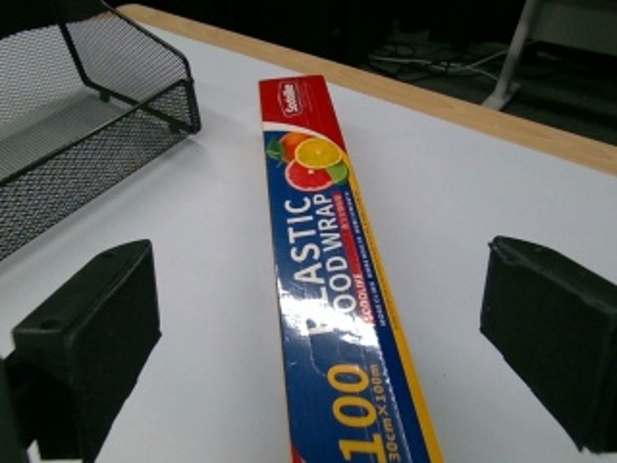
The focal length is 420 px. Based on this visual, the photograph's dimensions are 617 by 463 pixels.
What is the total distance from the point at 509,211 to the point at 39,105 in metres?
0.445

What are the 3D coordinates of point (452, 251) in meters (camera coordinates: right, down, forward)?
(0.093, 0.013, 0.279)

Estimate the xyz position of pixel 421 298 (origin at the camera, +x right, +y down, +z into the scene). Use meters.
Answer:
(0.067, 0.040, 0.255)

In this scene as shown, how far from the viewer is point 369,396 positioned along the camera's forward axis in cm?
15.7

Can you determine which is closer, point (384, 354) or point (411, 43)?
point (384, 354)

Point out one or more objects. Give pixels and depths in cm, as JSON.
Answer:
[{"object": "box", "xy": [340, 290], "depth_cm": 18.9}]

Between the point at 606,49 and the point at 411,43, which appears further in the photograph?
the point at 411,43

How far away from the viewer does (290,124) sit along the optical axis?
0.927ft

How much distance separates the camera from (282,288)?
0.629 ft

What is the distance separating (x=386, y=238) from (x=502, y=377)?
0.108 meters

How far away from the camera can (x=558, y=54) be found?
181.7 centimetres

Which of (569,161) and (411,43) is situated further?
(411,43)

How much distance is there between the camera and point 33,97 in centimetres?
41.9

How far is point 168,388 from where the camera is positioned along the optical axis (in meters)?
0.217

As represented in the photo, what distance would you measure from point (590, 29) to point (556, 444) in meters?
1.582

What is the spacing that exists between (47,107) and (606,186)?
1.646 feet

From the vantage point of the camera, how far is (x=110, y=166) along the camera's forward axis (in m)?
0.300

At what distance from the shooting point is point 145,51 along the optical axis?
32.7cm
